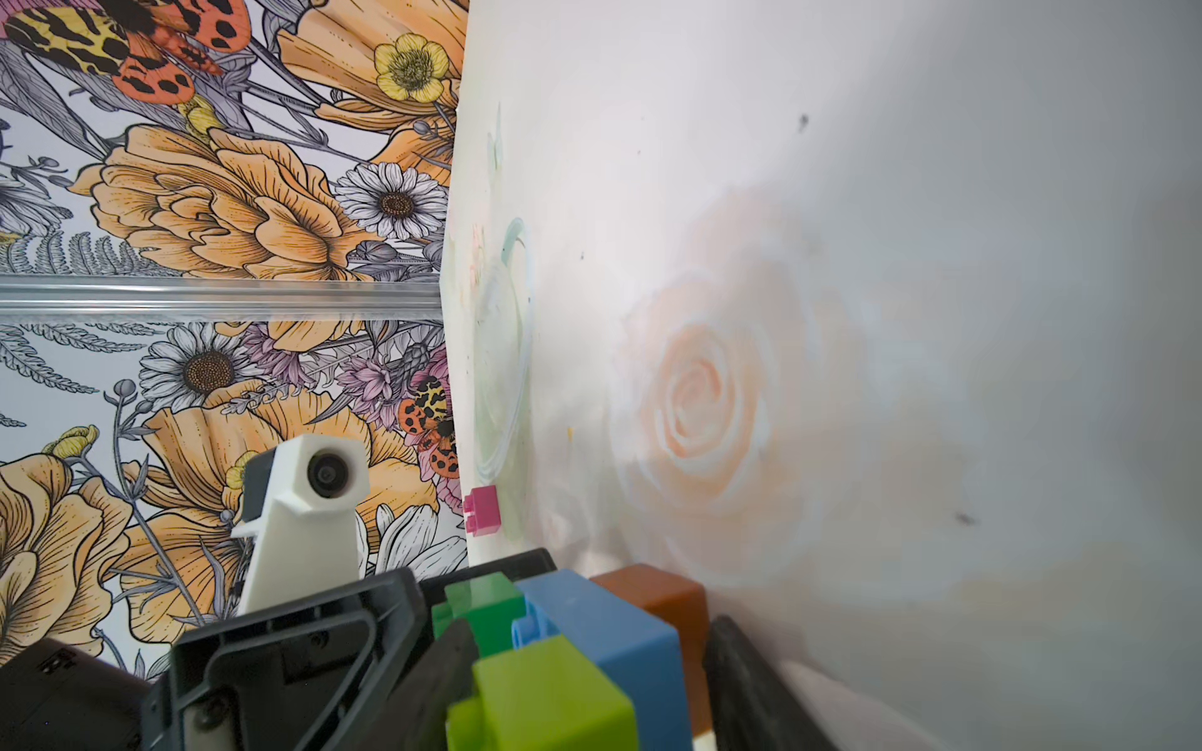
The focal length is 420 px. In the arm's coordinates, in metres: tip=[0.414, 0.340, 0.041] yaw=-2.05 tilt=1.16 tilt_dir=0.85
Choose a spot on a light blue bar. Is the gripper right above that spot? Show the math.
Light blue bar: at (598, 625)
Going straight down, the gripper lands at: (597, 631)
Error right in the picture ≈ 0.002 m
Error up in the picture ≈ 0.005 m
Picture right, in the arm's axes = (cos(yaw), sin(yaw)) = (cos(-2.05), sin(-2.05)) = (-0.461, -0.887)
Picture up, in the arm's axes = (-sin(yaw), cos(yaw)) = (0.887, -0.461)
Move = error right × picture right + error up × picture up = 0.002 × (-0.461, -0.887) + 0.005 × (0.887, -0.461) = (0.004, -0.004) m
Target = tip + move = (0.414, 0.340) + (0.004, -0.004) = (0.418, 0.336) m
Length of the move = √(0.004² + (-0.004)²) = 0.006 m
Lined up (within 0.02 m)? 0.006 < 0.02, so yes
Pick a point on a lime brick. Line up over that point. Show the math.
Lime brick: at (546, 695)
Going straight down, the gripper lands at: (597, 631)
Error right in the picture ≈ 0.019 m (measured in the arm's xy plane; from this camera angle, the point appears left of the landing spot)
Error up in the picture ≈ 0.010 m (measured in the arm's xy plane; from this camera angle, the point appears below the landing spot)
Picture right, in the arm's axes = (cos(yaw), sin(yaw)) = (cos(-2.05), sin(-2.05)) = (-0.461, -0.887)
Picture up, in the arm's axes = (-sin(yaw), cos(yaw)) = (0.887, -0.461)
Move = error right × picture right + error up × picture up = 0.019 × (-0.461, -0.887) + 0.010 × (0.887, -0.461) = (0.000, -0.021) m
Target = tip + move = (0.414, 0.340) + (0.000, -0.021) = (0.414, 0.319) m
Length of the move = √(0.000² + (-0.021)²) = 0.021 m
Lined up to begin with (within 0.02 m)? 0.021 ≥ 0.02, so no
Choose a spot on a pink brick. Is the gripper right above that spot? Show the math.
Pink brick: at (482, 511)
Going straight down, the gripper lands at: (597, 631)
Error right in the picture ≈ -0.242 m
Error up in the picture ≈ -0.094 m (measured in the arm's xy plane; from this camera angle, the point appears above the landing spot)
Picture right, in the arm's axes = (cos(yaw), sin(yaw)) = (cos(-2.05), sin(-2.05)) = (-0.461, -0.887)
Picture up, in the arm's axes = (-sin(yaw), cos(yaw)) = (0.887, -0.461)
Move = error right × picture right + error up × picture up = -0.242 × (-0.461, -0.887) + (-0.094) × (0.887, -0.461) = (0.028, 0.258) m
Target = tip + move = (0.414, 0.340) + (0.028, 0.258) = (0.442, 0.598) m
Length of the move = √(0.028² + 0.258²) = 0.260 m
Lined up (within 0.02 m)? 0.260 ≥ 0.02, so no
